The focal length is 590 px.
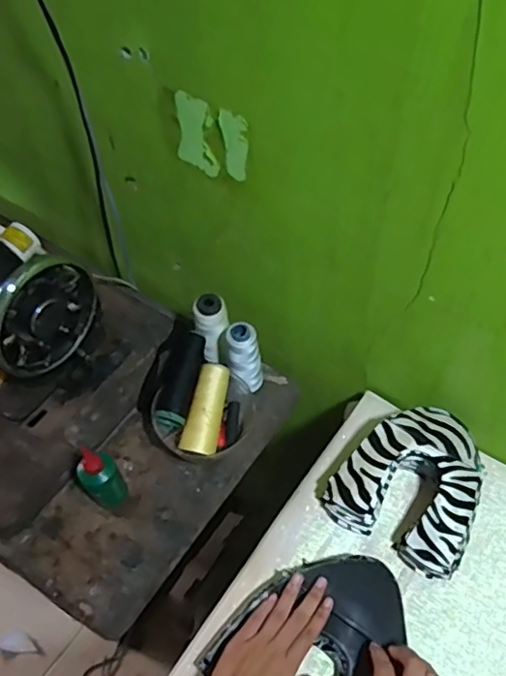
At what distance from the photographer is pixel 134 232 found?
0.868 m

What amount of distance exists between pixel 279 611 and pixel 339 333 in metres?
0.342

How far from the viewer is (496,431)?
687mm

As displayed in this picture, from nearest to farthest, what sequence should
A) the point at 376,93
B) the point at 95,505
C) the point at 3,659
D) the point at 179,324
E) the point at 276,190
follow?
1. the point at 376,93
2. the point at 276,190
3. the point at 95,505
4. the point at 179,324
5. the point at 3,659

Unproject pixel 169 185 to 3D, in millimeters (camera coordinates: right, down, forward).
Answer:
(-98, -179, 746)

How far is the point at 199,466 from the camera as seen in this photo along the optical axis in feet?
2.390

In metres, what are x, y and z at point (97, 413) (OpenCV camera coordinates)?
(-0.197, 0.097, 0.762)

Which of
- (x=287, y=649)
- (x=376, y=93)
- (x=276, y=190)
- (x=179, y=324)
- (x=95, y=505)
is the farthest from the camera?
(x=179, y=324)

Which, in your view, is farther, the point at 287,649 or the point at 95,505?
the point at 95,505

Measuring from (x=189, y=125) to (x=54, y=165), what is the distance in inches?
13.06

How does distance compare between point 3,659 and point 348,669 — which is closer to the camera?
point 348,669

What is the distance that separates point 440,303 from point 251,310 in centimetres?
31.1

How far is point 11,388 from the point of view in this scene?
0.765m

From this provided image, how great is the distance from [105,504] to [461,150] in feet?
1.755

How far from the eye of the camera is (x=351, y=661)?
22.08 inches

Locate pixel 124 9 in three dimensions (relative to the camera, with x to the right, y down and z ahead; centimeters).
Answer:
(-11.8, -30.4, 60.6)

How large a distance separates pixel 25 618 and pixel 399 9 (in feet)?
4.475

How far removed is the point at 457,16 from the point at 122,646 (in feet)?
4.276

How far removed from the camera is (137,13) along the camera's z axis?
0.597 metres

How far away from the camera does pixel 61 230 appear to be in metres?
1.032

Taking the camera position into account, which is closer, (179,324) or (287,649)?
(287,649)

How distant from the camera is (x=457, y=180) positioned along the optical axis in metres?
0.491

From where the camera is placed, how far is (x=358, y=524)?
64.4cm
